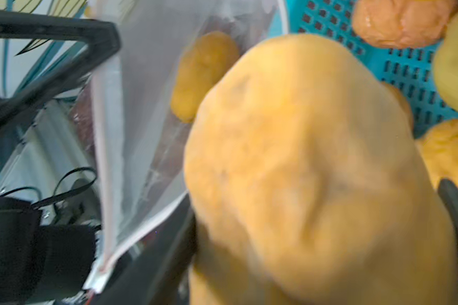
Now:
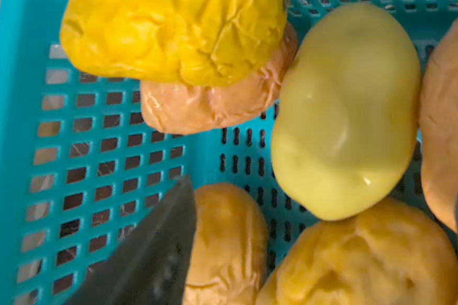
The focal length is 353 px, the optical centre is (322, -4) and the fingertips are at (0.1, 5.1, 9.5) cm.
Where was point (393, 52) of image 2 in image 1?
out of view
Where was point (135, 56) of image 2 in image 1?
out of view
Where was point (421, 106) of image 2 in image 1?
out of view
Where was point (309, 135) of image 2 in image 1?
out of view
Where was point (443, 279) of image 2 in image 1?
out of view
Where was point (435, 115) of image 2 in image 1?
out of view
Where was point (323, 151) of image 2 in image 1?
out of view
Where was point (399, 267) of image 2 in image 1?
out of view
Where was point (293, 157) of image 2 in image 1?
[452, 60]
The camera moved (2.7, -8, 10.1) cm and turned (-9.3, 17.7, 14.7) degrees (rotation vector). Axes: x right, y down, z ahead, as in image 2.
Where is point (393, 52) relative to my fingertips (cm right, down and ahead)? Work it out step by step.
Match in image 1: out of view, so can't triangulate
Estimated depth ≈ 15.1 cm
Right of the camera ≈ 3.1 cm
Down from the camera ≈ 2.2 cm
From the fingertips = (right, down, depth) - fingertips = (3.1, 2.2, 15.1) - (0.1, 5.1, 9.5) = (3.0, -2.9, 5.6) cm
Would the fingertips close on that exact spot? no
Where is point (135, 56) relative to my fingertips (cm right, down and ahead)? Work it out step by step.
Match in image 1: out of view, so can't triangulate
Estimated depth ≈ 11.7 cm
Right of the camera = (x - centre x) · depth / focal length = (135 - 322) · 11.7 / 353 = -6.2 cm
Down from the camera = (y - centre y) · depth / focal length = (56 - (-4)) · 11.7 / 353 = 2.0 cm
From the fingertips = (right, down, depth) - fingertips = (-6.2, 2.0, 11.7) - (0.1, 5.1, 9.5) = (-6.3, -3.1, 2.2) cm
Would the fingertips close on that exact spot? no
